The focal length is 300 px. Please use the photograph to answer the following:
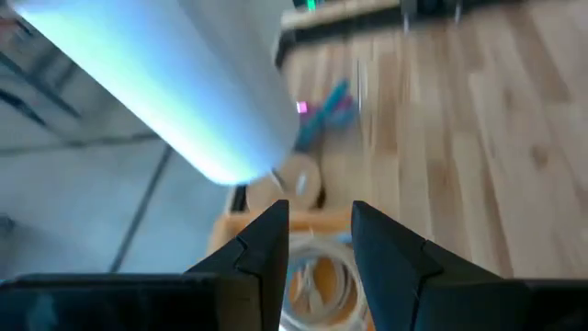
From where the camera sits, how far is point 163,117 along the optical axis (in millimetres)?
271

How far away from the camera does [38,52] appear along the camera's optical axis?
288.4 cm

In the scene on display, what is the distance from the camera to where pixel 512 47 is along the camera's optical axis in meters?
0.571

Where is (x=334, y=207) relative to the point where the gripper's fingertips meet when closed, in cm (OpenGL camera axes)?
(5.5, -4.7, -39.7)

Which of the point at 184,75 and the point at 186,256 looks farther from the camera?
the point at 186,256

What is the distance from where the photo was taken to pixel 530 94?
0.501 metres

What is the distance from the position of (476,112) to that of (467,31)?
0.783ft

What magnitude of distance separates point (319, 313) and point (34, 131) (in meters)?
4.268

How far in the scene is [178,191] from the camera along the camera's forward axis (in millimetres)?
2012

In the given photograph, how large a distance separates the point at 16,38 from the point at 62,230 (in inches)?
77.11

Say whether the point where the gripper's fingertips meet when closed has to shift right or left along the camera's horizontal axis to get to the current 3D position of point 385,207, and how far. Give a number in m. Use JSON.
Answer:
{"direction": "right", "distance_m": 0.132}

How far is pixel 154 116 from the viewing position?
27.2 cm

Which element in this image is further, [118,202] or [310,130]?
[118,202]

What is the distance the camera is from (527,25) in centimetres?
58.9

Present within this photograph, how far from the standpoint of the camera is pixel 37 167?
2873 mm

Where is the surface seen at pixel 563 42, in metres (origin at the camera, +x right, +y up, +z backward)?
(0.486, 0.228, -0.536)

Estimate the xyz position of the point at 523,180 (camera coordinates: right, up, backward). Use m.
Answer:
(0.328, -0.018, -0.426)

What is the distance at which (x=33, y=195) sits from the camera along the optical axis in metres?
2.612

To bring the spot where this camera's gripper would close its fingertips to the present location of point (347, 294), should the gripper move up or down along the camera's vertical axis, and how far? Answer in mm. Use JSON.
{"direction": "down", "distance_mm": 154}

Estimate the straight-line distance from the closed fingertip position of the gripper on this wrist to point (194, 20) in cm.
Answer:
18.6

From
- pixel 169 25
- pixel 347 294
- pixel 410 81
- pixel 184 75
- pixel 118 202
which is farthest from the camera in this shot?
pixel 118 202

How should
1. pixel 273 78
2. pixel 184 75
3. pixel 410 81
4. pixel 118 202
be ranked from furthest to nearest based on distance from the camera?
1. pixel 118 202
2. pixel 410 81
3. pixel 273 78
4. pixel 184 75

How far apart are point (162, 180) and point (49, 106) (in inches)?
100.10

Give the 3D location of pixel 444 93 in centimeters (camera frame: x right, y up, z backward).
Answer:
(28.2, 14.3, -56.4)

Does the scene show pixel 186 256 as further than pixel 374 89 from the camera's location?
Yes

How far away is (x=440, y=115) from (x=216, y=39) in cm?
44.4
